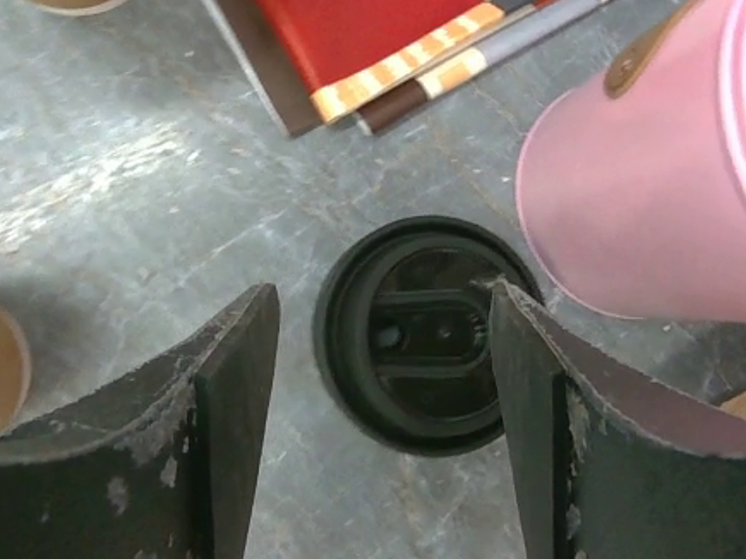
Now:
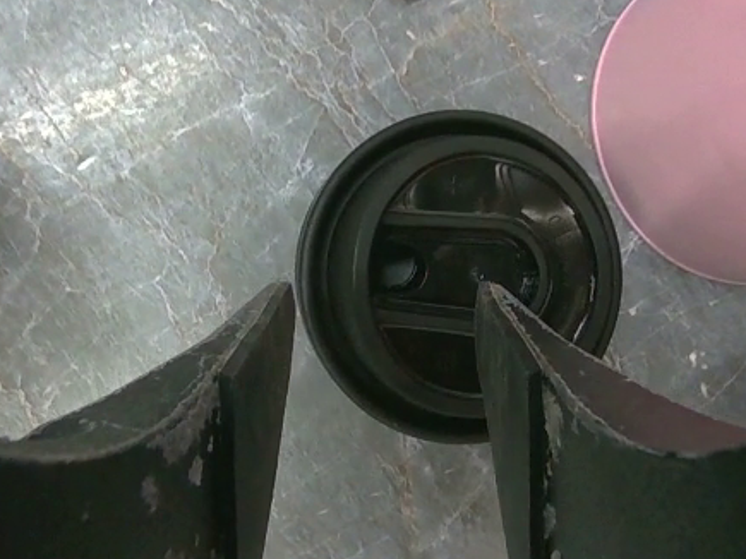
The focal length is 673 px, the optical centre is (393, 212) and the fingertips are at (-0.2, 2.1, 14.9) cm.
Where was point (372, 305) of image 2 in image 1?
[373, 362]
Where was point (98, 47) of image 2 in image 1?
[156, 194]
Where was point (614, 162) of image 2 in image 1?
[538, 238]
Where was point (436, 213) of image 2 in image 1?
[411, 292]
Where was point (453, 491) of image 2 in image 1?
[444, 497]
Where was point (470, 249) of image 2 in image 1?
[437, 315]
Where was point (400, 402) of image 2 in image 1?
[402, 431]
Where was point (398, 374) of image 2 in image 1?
[398, 411]
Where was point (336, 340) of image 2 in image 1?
[350, 391]
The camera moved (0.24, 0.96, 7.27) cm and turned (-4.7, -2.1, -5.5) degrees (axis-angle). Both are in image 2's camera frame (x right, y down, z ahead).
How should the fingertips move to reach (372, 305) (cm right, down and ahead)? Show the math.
Same point in image 1: (373, 362)
Lens distortion: small
Corrected for the turn = (373, 362) rotated by (4.7, 2.1, 5.5) degrees = (386, 304)
Parallax in x = 386 - 372 = 14 px
Pixels from centre = 386 - 393 = -7 px
Depth = (focal length * move right - pixels from centre * move ahead) / parallax = (673 * 0.24 - (-7) * 7.27) / 14 = (161.52 - (-50.89)) / 14 = 212.41 / 14 = 15.2 cm
Right of the camera = (x - centre x) * depth / focal length = (372 - 393) * 15.2 / 673 = -0.5 cm
Down from the camera = (y - centre y) * depth / focal length = (305 - 212) * 15.2 / 673 = 2.1 cm
Offset = (right, down, depth) - fingertips = (-0.5, 2.1, 15.2) - (-0.2, 2.1, 14.9) = (-0.3, 0.0, 0.3) cm
Would the fingertips close on that exact spot? yes
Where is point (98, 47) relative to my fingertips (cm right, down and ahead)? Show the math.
Same point in image 1: (156, 194)
Lens distortion: small
Corrected for the turn = (156, 194) rotated by (4.7, 2.1, 5.5) degrees = (187, 118)
Parallax in x = 187 - 98 = 89 px
Pixels from centre = 187 - 393 = -206 px
Depth = (focal length * move right - pixels from centre * move ahead) / parallax = (673 * 0.24 - (-206) * 7.27) / 89 = (161.52 - (-1497.62)) / 89 = 1659.14 / 89 = 18.6 cm
Right of the camera = (x - centre x) * depth / focal length = (98 - 393) * 18.6 / 673 = -8.2 cm
Down from the camera = (y - centre y) * depth / focal length = (47 - 212) * 18.6 / 673 = -4.6 cm
Offset = (right, down, depth) - fingertips = (-8.2, -4.6, 18.6) - (-0.2, 2.1, 14.9) = (-8.0, -6.7, 3.7) cm
Would the fingertips close on that exact spot? no
